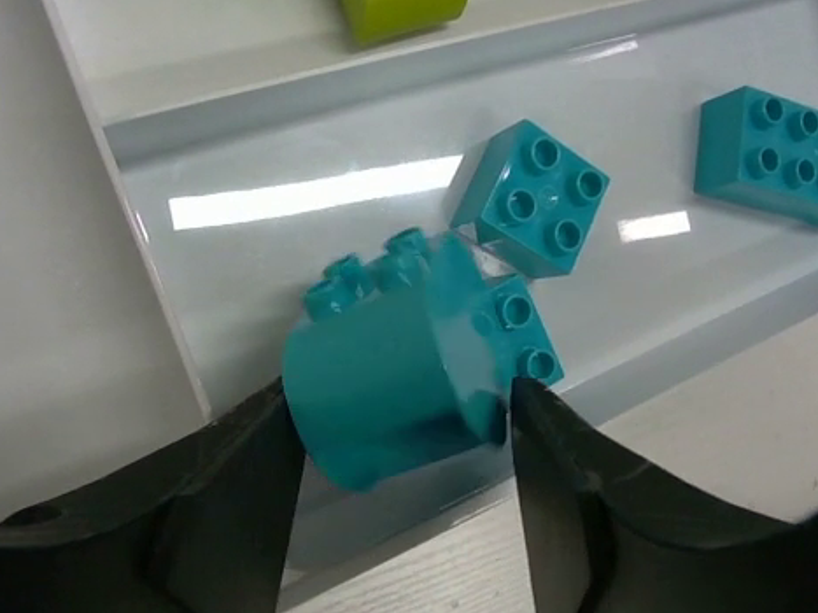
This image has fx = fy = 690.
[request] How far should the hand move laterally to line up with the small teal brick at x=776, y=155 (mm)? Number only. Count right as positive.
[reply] 111
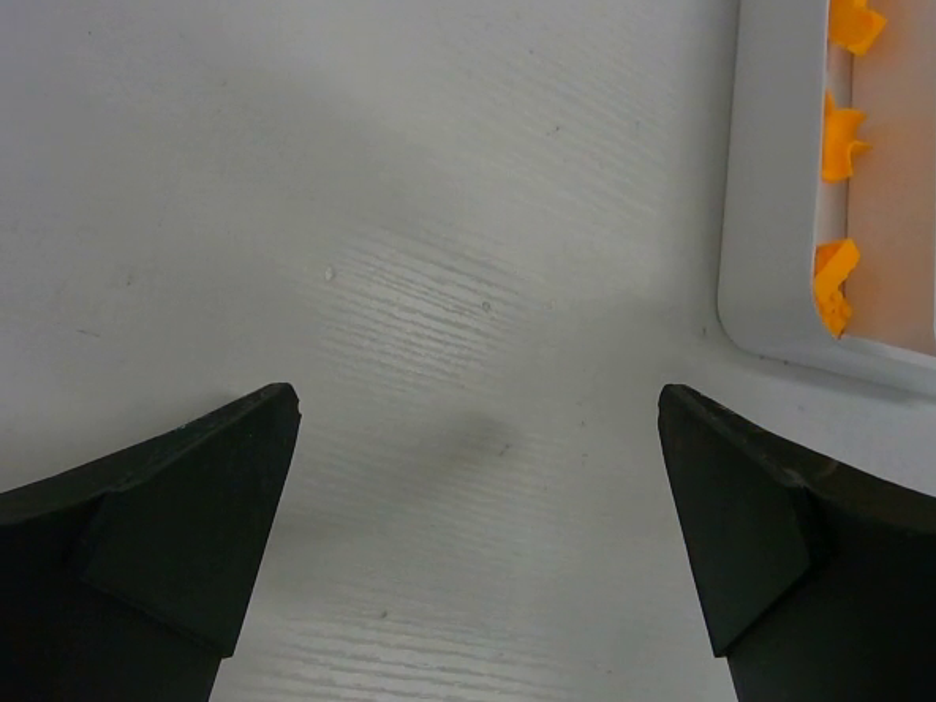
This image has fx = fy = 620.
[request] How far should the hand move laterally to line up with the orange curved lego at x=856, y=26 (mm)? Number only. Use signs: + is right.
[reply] 153
